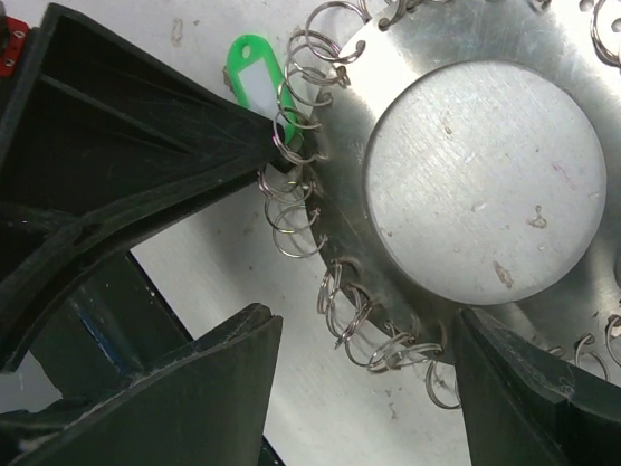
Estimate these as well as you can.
(1) Gripper pointing at the green-tagged key with under 3.8 centimetres of offset from its axis? (yes/no)
Solution: No
(2) how far ahead along the gripper direction is the green-tagged key
Round it.
Solution: 11 centimetres
